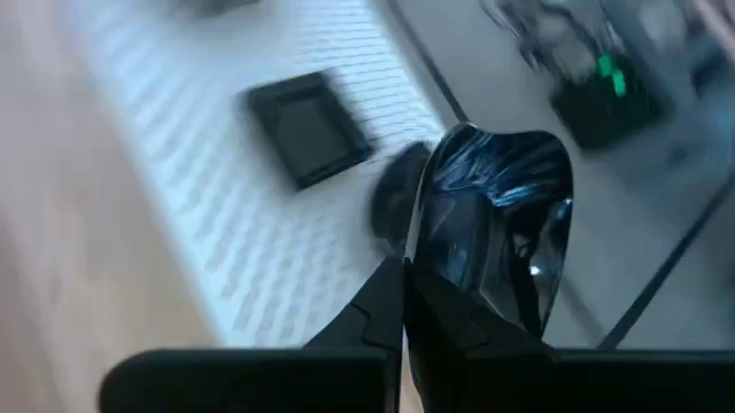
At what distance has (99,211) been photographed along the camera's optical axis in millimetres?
290

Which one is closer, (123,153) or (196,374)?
(196,374)

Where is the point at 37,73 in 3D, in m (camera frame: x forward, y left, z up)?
(0.305, 0.272, 0.113)

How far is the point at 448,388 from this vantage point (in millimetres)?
67

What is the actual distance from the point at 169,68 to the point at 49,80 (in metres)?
0.178

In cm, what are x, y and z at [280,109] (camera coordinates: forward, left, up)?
(24.2, 5.6, 6.6)

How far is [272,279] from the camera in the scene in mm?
197

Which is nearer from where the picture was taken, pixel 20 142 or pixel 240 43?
pixel 240 43

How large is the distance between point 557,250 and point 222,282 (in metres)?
0.155

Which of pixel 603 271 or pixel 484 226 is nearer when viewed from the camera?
pixel 484 226

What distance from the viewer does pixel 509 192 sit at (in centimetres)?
14.7

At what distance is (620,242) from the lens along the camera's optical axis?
2.249 m

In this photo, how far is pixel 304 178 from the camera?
0.231 meters

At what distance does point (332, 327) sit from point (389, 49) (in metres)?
0.302

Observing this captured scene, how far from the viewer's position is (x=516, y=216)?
0.487 ft

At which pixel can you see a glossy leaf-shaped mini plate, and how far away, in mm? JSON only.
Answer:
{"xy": [496, 224], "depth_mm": 145}

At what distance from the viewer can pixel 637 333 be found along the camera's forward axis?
2004 mm

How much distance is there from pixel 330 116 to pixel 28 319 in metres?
0.243
